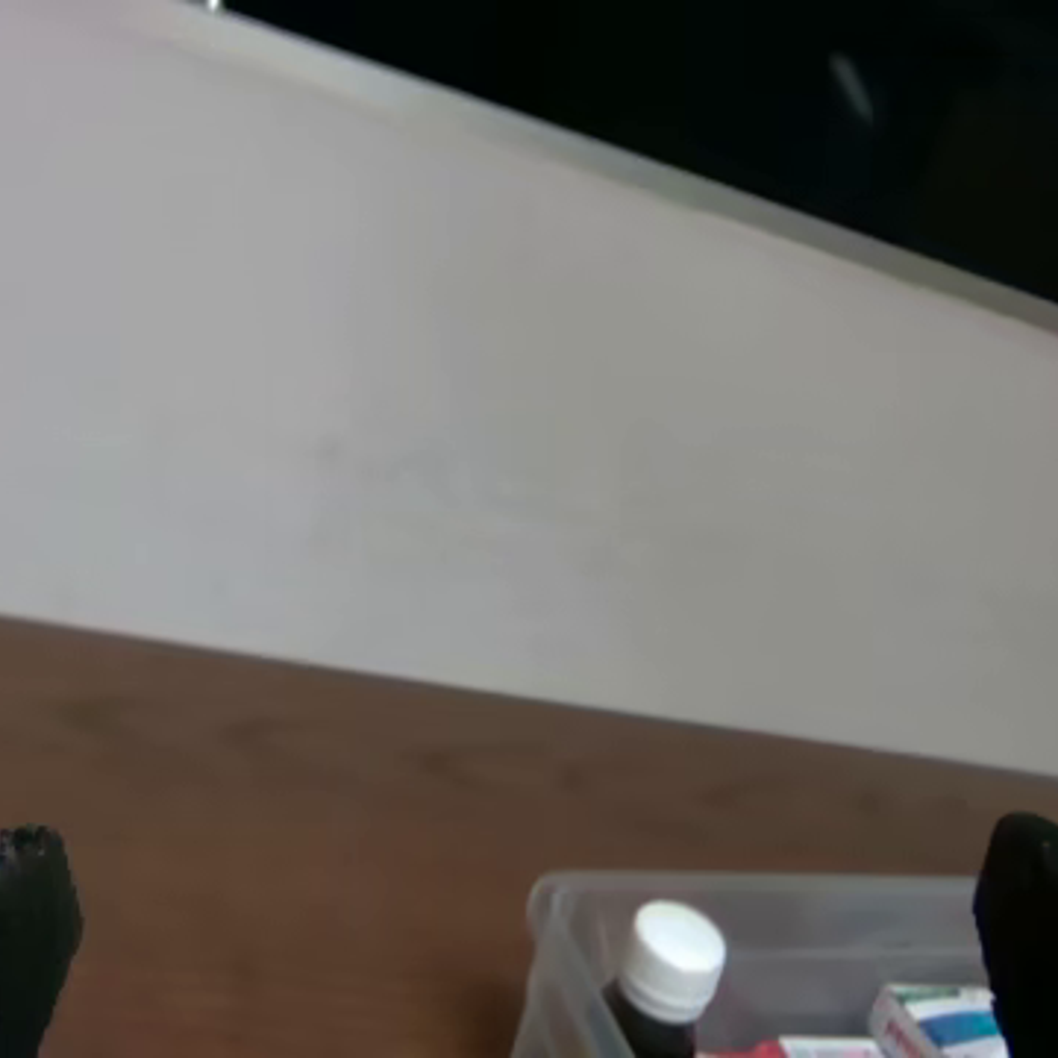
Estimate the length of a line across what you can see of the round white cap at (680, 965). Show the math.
Actual size ≈ 2.7 cm
Edge pixels: (628, 948), (717, 978)
Apparent size = √((717 - 628)² + (978 - 948)²) = 94 px
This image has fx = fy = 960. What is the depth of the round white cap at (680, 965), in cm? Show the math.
Depth = focal length × actual size / apparent size = 960 × 2.7 / 94 = 27.6 cm
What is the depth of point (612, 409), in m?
0.639
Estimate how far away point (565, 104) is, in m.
0.610
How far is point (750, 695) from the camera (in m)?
0.745
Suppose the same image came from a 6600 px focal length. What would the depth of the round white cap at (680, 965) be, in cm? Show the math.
Depth = focal length × actual size / apparent size = 6600 × 2.7 / 94 = 189.6 cm
